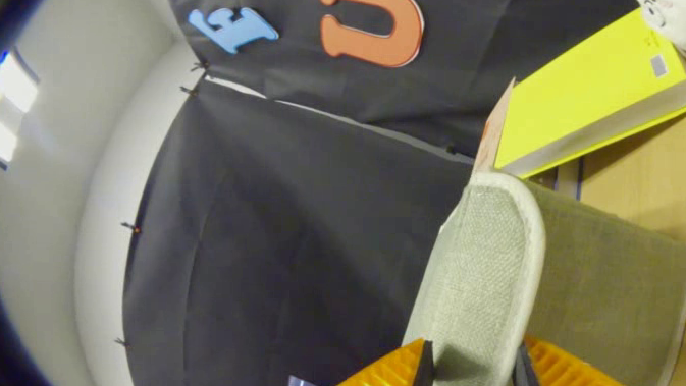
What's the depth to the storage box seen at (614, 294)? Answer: 11.5 cm
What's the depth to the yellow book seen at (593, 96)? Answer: 25.0 cm
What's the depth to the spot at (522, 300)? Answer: 9.9 cm
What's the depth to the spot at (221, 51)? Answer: 107.4 cm
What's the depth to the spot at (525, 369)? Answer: 8.7 cm
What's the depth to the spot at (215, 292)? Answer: 106.8 cm
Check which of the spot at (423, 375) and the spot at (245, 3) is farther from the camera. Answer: the spot at (245, 3)
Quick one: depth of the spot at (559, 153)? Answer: 30.2 cm
